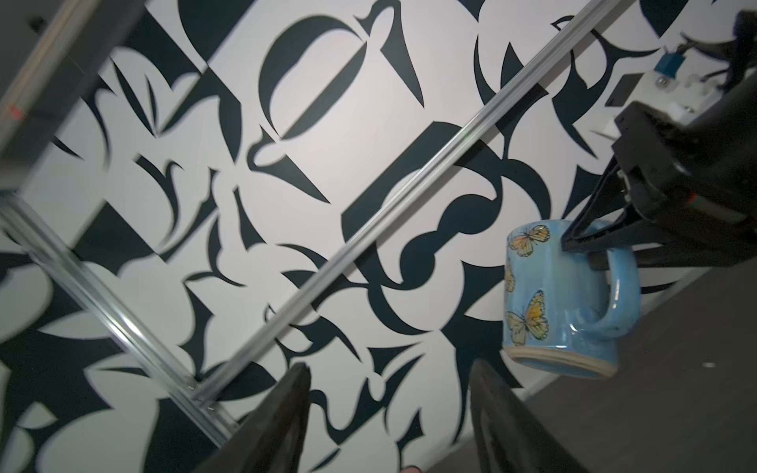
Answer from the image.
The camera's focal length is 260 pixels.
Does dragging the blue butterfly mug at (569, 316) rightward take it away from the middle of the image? Yes.
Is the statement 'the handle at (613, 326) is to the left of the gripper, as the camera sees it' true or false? False.
